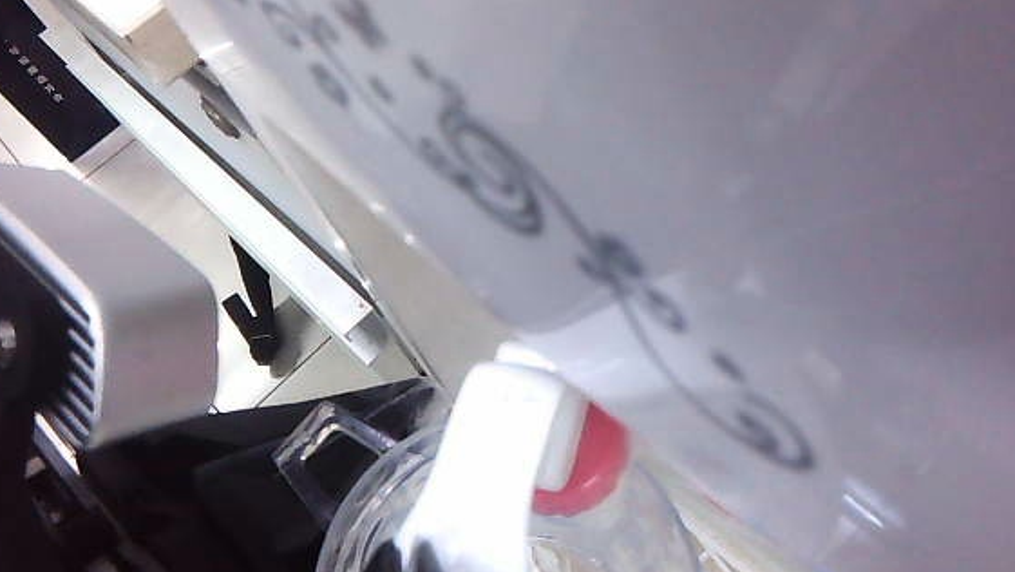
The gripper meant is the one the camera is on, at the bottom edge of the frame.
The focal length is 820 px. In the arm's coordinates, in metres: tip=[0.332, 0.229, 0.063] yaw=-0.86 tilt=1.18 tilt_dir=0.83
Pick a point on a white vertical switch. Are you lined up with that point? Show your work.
White vertical switch: at (493, 491)
Spot straight below the gripper: (406, 551)
Offset right in the picture ≈ 0.010 m
Offset up in the picture ≈ 0.007 m
Picture right, in the arm's axes = (cos(yaw), sin(yaw)) = (cos(-0.86), sin(-0.86)) = (0.652, -0.758)
Picture up, in the arm's axes = (-sin(yaw), cos(yaw)) = (0.758, 0.652)
Move = offset right × picture right + offset up × picture up = 0.010 × (0.652, -0.758) + 0.007 × (0.758, 0.652) = (0.012, -0.003) m
New position = tip + move = (0.332, 0.229) + (0.012, -0.003) = (0.344, 0.226) m
Distance to move = √(0.012² + (-0.003)²) = 0.012 m
Lined up (within 0.02 m)? 0.012 < 0.02, so yes
